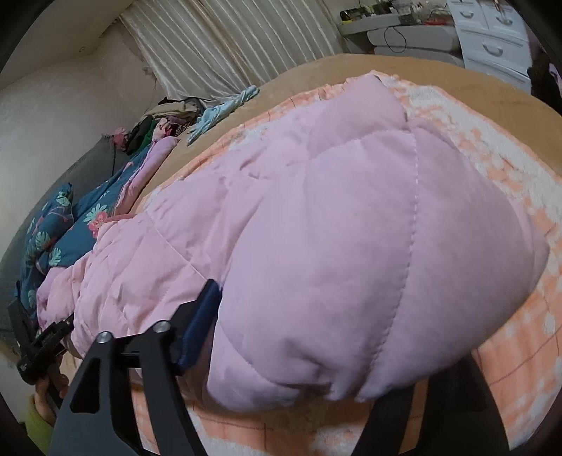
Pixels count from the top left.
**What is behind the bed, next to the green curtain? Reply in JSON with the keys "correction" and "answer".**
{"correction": "The curtain is not green; it is pale grey.", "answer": "A heap of clothes or fabric lies on the bed near the curtain."}

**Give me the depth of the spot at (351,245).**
0.054 metres

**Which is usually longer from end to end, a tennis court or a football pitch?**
A football pitch is usually much longer than a tennis court.

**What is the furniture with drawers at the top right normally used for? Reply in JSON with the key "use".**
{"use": "storing clothes and other belongings"}

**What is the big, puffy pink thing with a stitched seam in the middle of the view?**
It is a bunched-up duvet or quilt.

